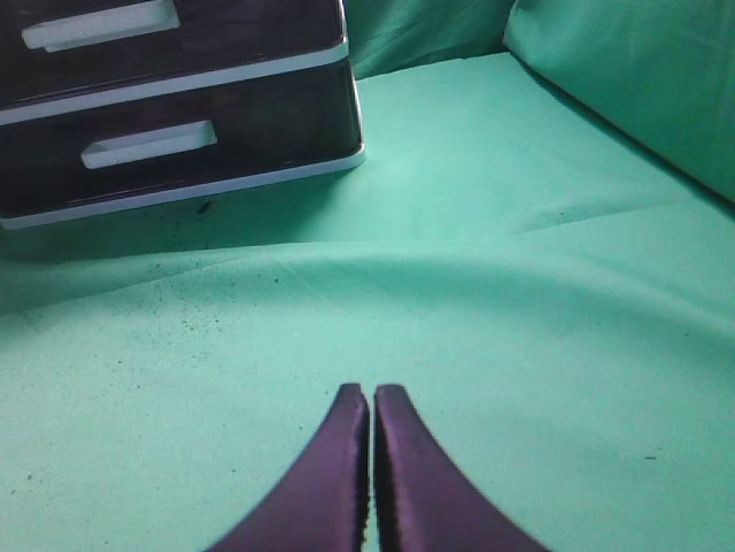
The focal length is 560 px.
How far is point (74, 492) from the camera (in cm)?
28.5
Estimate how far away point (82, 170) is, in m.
0.482
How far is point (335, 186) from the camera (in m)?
0.481
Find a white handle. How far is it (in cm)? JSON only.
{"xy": [190, 137], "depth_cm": 45.7}
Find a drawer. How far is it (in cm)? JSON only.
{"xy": [289, 125], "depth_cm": 47.7}
